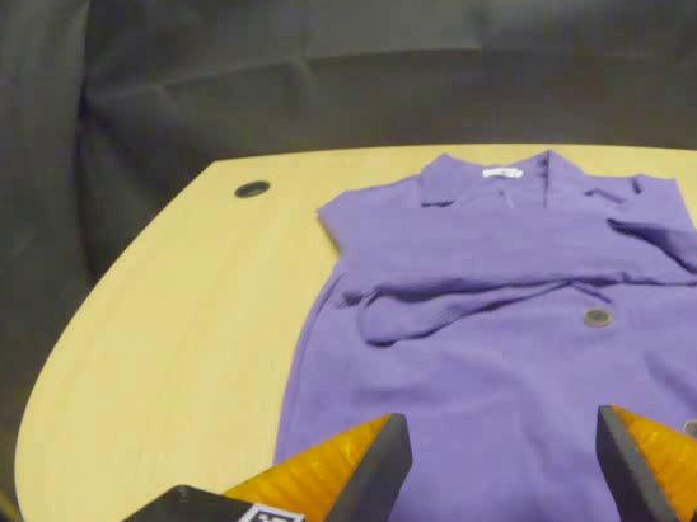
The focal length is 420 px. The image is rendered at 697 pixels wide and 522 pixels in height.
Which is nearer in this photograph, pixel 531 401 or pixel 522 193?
pixel 531 401

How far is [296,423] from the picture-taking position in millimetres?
263

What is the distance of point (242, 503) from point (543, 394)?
0.211 meters

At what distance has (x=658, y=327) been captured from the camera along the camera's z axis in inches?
9.52

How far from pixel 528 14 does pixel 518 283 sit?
1.800 feet

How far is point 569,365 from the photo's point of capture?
0.241 m

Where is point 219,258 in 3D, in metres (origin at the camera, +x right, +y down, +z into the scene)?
(-0.158, -0.002, 0.475)

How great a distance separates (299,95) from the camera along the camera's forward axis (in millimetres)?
710

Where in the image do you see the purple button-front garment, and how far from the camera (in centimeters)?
(503, 379), 24.6 centimeters

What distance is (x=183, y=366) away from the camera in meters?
0.335

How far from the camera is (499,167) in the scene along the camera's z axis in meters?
0.557

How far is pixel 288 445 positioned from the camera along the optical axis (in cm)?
24.9

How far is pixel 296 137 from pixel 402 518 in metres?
0.733

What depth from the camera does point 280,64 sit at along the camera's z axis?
0.677 m

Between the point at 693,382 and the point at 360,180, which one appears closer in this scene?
the point at 693,382

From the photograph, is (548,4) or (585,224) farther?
(548,4)

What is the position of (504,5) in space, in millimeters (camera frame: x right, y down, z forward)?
(212, -486, 516)

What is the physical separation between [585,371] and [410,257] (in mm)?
190
